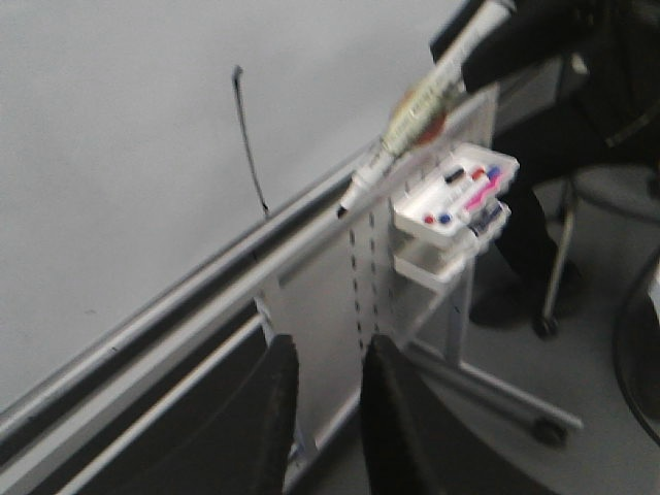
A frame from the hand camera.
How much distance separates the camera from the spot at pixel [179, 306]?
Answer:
40.3 centimeters
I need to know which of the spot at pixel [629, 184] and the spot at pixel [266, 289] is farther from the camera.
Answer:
the spot at pixel [629, 184]
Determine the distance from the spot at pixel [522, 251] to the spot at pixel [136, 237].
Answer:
114.8 centimeters
